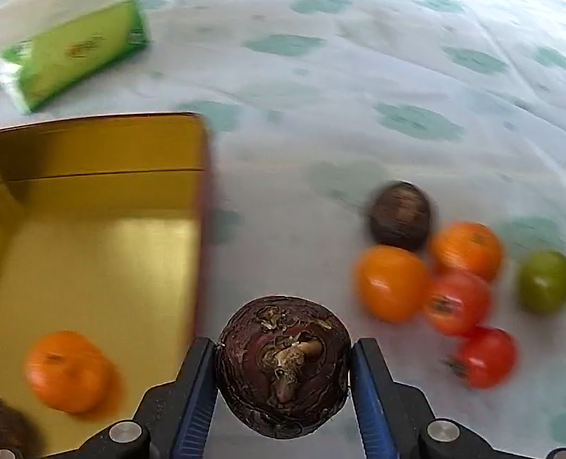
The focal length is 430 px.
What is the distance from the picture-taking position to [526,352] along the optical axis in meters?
0.202

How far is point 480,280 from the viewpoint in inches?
7.22

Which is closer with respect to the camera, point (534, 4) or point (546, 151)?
point (546, 151)

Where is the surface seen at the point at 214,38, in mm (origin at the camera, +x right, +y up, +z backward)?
(-65, 180, -375)

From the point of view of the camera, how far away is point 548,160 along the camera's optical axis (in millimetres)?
290

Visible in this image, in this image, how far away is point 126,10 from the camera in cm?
32.5

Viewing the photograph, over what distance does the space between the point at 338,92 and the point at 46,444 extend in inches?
12.16

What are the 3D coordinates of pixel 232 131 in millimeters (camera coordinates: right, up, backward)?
(-36, 69, -296)

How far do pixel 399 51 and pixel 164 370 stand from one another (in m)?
0.335

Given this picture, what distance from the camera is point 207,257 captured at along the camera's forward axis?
236mm

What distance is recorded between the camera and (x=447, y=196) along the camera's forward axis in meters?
0.265

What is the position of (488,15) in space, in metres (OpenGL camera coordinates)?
(0.254, 0.268, -0.444)

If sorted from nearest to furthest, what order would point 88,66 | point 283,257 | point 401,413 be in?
point 401,413 → point 283,257 → point 88,66

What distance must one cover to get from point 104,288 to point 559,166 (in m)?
0.332

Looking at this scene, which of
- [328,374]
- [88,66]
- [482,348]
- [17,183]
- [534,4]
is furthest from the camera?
[534,4]

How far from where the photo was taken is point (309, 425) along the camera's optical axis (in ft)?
0.353

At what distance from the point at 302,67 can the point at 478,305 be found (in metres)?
0.249

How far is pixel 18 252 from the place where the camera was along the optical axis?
0.765ft

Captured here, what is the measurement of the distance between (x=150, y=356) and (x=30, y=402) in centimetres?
7.2

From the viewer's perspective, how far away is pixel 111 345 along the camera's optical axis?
203mm

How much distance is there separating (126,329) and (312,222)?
0.120 metres

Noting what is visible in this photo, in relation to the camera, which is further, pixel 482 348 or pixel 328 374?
pixel 482 348

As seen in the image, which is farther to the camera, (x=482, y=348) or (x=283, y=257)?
(x=283, y=257)
